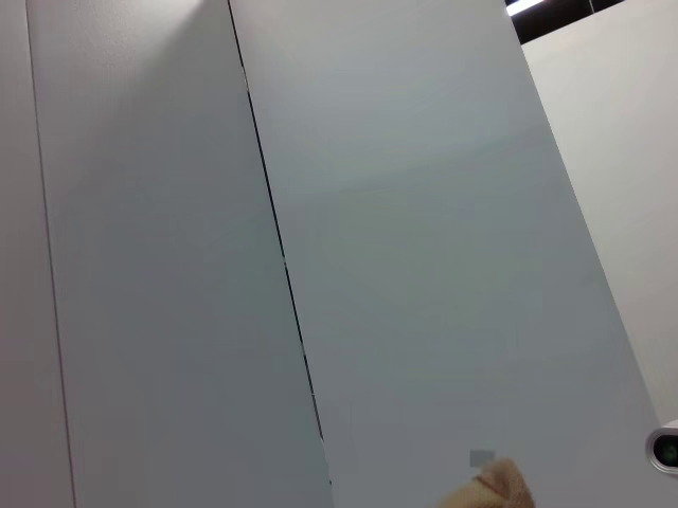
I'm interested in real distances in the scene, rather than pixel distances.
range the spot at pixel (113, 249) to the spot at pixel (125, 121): 16.4 cm.
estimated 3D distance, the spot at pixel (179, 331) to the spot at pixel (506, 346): 41.5 cm.
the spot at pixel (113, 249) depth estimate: 63.5 cm.
